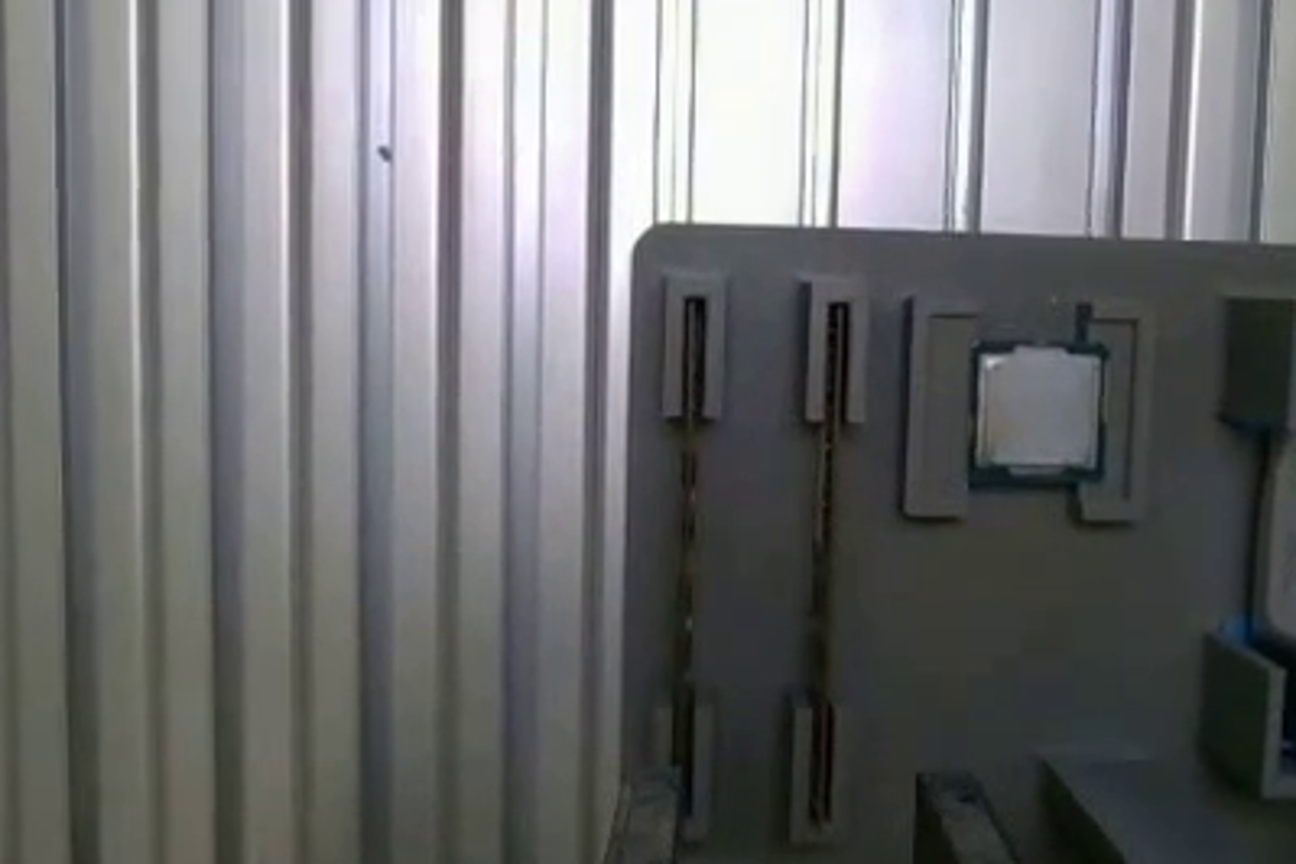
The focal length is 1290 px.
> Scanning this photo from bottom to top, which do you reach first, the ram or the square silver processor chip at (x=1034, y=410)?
The ram
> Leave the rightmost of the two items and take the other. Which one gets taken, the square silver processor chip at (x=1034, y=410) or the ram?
The ram
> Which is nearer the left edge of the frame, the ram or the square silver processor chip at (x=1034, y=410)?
The ram
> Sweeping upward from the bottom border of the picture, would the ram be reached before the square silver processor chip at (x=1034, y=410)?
Yes
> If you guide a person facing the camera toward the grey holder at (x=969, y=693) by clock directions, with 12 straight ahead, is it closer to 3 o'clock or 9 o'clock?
9 o'clock
